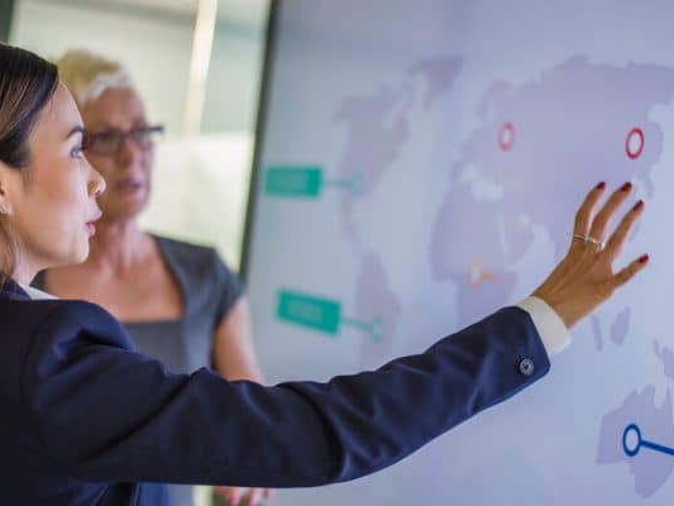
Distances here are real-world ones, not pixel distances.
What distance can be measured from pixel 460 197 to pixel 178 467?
95 cm

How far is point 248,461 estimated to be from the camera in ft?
3.40

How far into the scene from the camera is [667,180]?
1423 mm

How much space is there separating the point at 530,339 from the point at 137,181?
44.5 inches

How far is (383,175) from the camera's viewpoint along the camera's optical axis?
6.69ft

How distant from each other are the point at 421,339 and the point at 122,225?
27.3 inches

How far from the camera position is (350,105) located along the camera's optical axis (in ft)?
7.18

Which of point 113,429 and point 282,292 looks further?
point 282,292

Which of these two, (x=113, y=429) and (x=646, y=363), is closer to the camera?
(x=113, y=429)

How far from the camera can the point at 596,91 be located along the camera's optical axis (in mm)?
1551

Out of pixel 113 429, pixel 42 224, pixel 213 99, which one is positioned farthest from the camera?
pixel 213 99

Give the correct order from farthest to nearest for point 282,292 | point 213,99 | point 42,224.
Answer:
point 213,99 → point 282,292 → point 42,224

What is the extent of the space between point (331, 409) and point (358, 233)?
3.57ft

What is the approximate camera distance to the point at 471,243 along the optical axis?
1.78 metres

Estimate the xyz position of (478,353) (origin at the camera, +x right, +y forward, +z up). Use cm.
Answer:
(16, 109, -12)

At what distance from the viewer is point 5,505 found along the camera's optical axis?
111 centimetres

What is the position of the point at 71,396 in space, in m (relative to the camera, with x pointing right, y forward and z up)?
(-0.29, 1.03, -0.16)

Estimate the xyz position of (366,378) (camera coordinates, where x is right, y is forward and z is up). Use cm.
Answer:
(3, 108, -14)

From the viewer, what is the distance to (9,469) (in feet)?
3.58

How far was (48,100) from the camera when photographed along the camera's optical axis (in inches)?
48.6

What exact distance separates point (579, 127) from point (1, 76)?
91 centimetres

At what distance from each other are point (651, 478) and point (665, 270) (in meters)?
0.31
